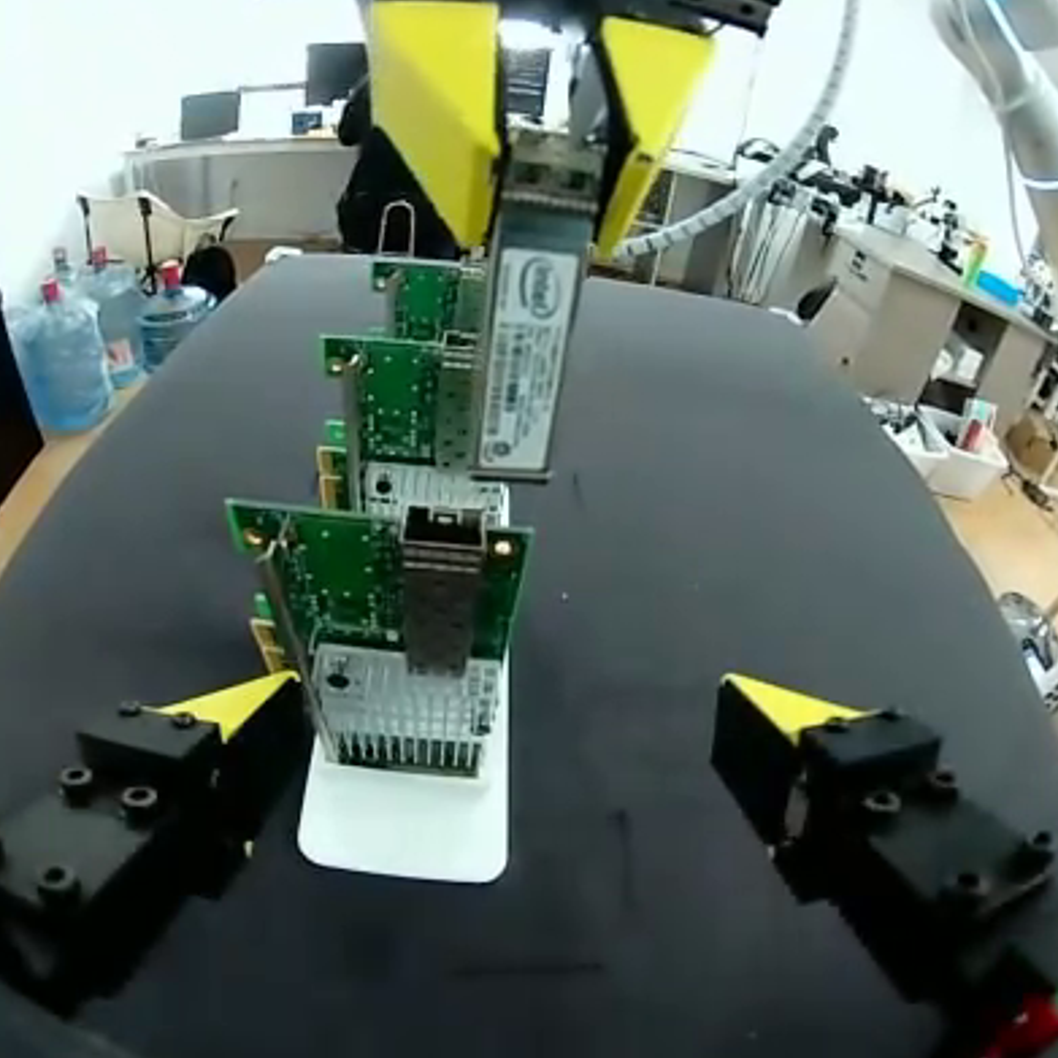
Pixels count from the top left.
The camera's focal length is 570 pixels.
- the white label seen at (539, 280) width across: 1 centimeter
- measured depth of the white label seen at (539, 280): 8 centimeters
